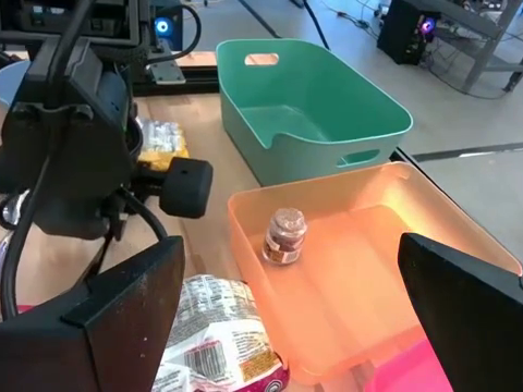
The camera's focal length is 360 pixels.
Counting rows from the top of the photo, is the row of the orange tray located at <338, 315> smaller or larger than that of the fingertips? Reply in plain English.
The row number is larger for the orange tray located at <338, 315>.
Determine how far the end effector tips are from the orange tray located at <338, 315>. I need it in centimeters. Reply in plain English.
From the fingertips, the distance to the orange tray located at <338, 315> comes to 27.4 centimeters.
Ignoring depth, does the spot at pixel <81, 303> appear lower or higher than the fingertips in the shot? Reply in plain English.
In the shot, the spot at pixel <81, 303> appears lower than the fingertips.
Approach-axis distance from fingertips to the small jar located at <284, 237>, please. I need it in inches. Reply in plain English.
The approach depth from the fingertips to the small jar located at <284, 237> is about 8.8 inches.
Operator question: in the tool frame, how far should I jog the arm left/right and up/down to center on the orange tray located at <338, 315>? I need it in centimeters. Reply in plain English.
The alignment correction needed for the orange tray located at <338, 315> in the gripper frame is 6.0 centimeters to the right and 18.3 centimeters down.
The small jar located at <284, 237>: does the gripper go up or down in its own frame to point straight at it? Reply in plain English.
In the gripper's own frame, pointing straight at the small jar located at <284, 237> requires the gripper to move down.
